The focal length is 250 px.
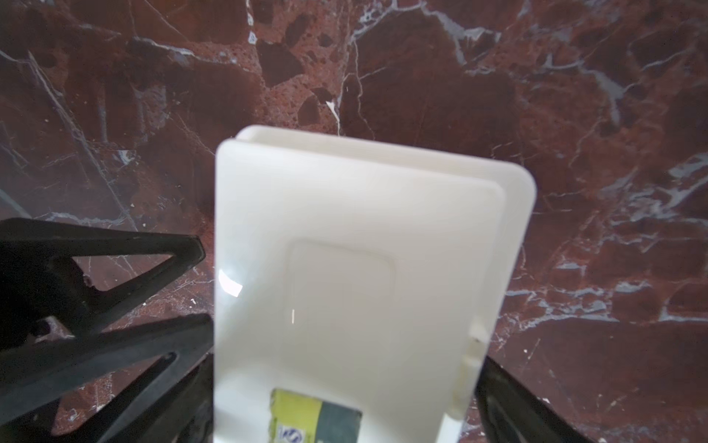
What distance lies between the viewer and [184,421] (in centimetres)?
7.3

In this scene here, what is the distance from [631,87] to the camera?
5.23 inches

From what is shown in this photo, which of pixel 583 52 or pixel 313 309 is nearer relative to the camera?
pixel 313 309

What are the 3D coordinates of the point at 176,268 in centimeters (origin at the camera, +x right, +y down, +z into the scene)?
(-10.0, 2.5, 14.7)

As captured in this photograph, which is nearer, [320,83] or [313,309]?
[313,309]

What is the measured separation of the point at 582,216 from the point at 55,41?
0.36 meters

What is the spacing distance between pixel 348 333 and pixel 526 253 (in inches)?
5.50

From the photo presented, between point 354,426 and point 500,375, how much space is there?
0.05 m

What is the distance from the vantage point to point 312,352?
3.01 inches

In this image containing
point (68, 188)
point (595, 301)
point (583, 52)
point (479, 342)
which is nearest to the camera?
point (479, 342)

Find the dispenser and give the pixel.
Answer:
(344, 229)

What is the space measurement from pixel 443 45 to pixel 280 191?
13.4 cm

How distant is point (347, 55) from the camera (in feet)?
0.48

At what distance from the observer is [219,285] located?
78 mm

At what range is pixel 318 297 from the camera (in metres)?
0.07

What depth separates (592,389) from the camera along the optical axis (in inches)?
6.53

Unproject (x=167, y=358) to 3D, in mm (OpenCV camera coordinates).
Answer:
(-72, 51, 100)

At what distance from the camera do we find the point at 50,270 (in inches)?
4.63
